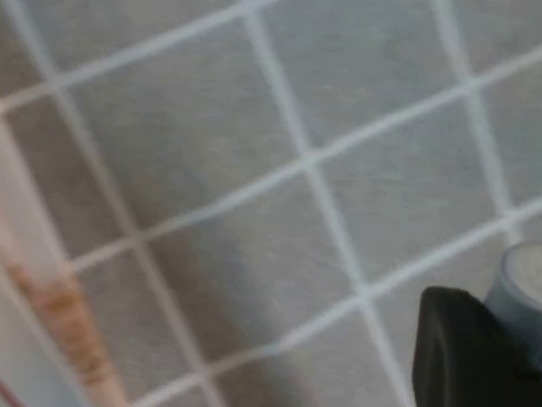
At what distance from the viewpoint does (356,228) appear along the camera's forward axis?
0.542 feet

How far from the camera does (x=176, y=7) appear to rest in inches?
5.70

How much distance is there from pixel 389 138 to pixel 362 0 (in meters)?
0.033

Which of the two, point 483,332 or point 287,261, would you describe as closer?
point 483,332

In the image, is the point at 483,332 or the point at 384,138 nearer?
the point at 483,332

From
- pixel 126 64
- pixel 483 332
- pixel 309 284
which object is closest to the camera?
pixel 483 332

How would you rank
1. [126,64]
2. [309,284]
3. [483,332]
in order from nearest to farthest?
1. [483,332]
2. [126,64]
3. [309,284]

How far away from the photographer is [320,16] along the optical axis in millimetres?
154

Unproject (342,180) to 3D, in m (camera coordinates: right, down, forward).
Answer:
(0.017, -0.005, 0.162)

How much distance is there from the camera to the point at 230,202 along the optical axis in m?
0.155

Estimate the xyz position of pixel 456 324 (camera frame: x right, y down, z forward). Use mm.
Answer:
(26, 17, 97)

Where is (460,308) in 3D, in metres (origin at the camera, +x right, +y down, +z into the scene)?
(0.029, 0.016, 0.103)

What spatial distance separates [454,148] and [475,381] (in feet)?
0.328

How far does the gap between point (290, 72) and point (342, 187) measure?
3.0cm

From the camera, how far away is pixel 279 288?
16.5 cm

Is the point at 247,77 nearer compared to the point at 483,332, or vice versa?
the point at 483,332

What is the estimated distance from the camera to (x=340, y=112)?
159 mm

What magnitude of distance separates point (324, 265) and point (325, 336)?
0.019 m

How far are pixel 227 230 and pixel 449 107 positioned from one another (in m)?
0.063

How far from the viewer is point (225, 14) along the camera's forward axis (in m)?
0.147

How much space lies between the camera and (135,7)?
0.467ft

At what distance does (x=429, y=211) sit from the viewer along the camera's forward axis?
0.170 metres
